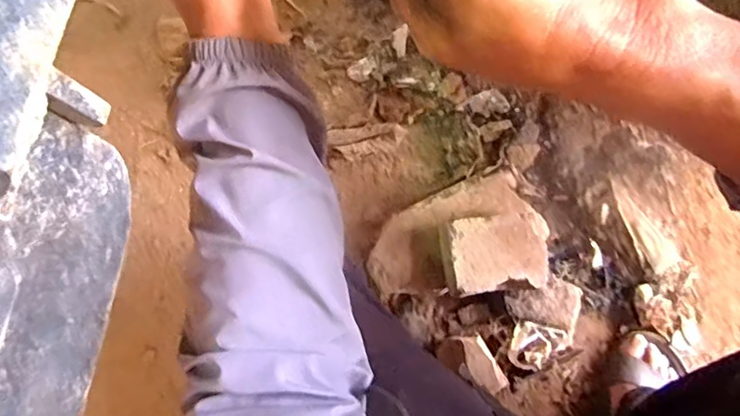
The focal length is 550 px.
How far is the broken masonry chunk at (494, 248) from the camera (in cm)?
69.8
